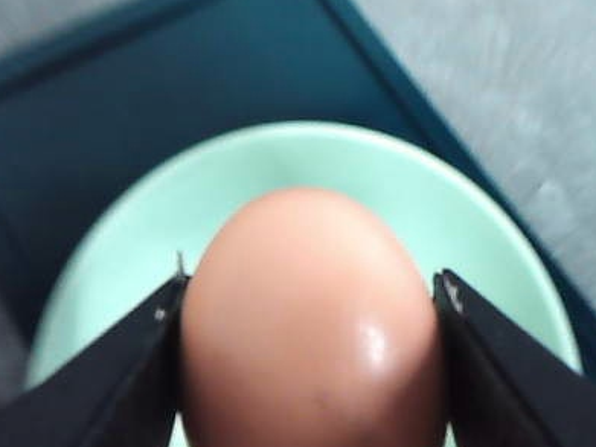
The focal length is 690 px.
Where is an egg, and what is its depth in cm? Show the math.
Location: (314, 368)
Opposite edges: (180, 340), (439, 340)
Apparent size = 439 - 180 = 259 px
True size ≈ 4.1 cm
Distance from the camera = focal length · true size / apparent size = 690 · 4.1 / 259 = 10.9 cm
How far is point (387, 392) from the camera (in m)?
0.101
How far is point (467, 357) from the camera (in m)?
0.104
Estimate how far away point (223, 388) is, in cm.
10.3
